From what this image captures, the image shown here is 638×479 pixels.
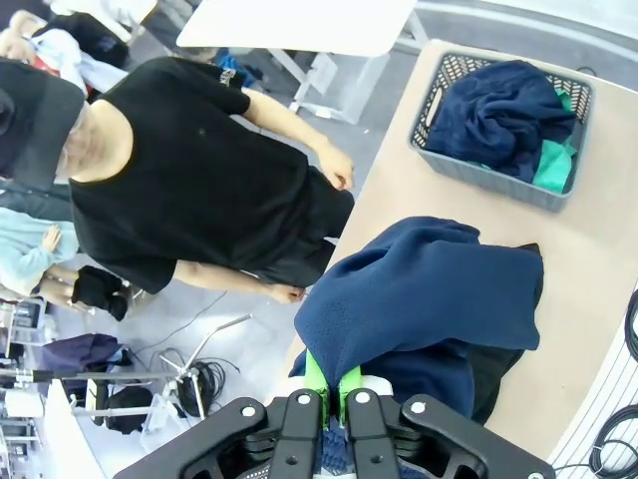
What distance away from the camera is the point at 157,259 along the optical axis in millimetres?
724

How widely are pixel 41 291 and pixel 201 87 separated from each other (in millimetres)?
2670

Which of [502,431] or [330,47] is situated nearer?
[502,431]

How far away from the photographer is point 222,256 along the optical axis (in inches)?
31.76

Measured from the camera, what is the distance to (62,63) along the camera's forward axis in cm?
142.0

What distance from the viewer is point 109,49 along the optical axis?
1749 millimetres

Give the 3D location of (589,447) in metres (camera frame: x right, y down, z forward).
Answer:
(0.572, 0.435, 0.515)

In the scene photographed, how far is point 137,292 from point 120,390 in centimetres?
81.9

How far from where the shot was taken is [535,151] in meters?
0.492

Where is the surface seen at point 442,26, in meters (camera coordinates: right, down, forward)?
(0.700, -1.236, 1.735)

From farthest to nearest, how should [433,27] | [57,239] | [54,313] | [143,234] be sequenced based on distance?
[54,313] → [433,27] → [57,239] → [143,234]

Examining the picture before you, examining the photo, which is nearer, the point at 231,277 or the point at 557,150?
the point at 557,150

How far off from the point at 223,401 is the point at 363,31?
2.014m

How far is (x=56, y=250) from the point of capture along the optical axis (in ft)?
4.769

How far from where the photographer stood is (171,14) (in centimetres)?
247.9

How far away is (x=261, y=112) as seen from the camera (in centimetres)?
81.0

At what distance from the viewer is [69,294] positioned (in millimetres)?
2438

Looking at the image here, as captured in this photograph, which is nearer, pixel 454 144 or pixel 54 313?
pixel 454 144

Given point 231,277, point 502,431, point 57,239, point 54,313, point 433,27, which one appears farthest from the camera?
point 54,313

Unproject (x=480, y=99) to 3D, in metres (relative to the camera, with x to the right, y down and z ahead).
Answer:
(0.252, -0.224, 0.499)

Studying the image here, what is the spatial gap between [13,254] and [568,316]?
203.9 cm

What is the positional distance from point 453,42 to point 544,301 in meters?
1.694

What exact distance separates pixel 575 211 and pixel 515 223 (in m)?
0.120
